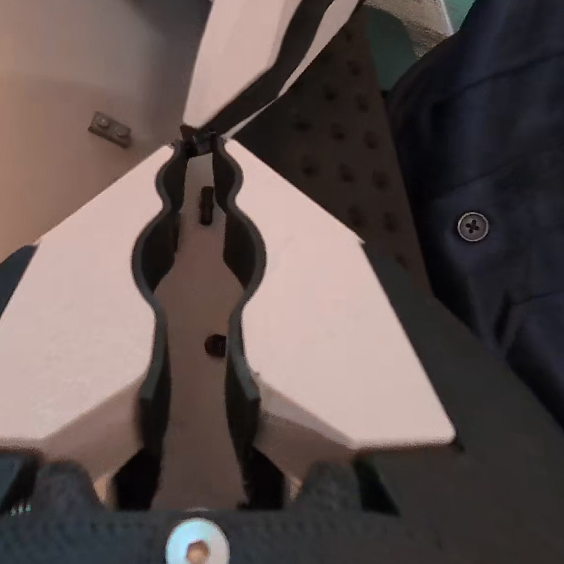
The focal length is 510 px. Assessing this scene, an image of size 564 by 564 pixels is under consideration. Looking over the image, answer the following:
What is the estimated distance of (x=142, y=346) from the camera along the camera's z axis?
0.247ft

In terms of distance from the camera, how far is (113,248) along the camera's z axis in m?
0.090

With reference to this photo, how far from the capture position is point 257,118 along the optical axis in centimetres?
21.8

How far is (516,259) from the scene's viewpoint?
10.25 inches

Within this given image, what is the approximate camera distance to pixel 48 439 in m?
0.063

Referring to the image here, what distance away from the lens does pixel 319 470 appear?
2.56 inches

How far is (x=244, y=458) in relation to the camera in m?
0.192

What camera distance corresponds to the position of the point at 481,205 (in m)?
0.252

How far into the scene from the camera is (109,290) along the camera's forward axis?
83mm
